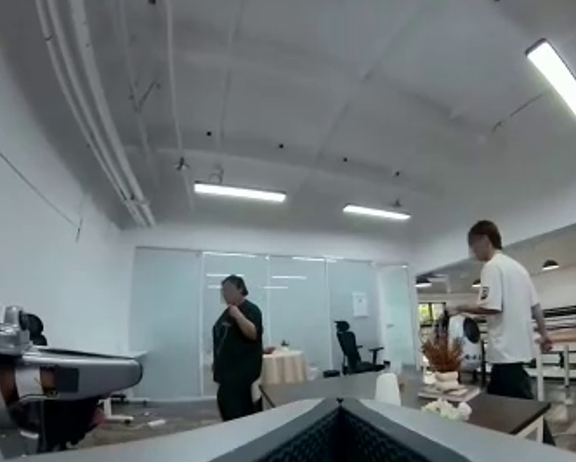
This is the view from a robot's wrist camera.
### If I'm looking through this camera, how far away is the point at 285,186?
15 feet

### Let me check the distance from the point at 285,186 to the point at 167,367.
11 feet

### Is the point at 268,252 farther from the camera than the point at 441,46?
yes

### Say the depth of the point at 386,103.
10 feet

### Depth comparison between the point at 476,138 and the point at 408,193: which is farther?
the point at 408,193

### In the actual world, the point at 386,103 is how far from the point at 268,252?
10 feet

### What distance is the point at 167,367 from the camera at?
11 feet

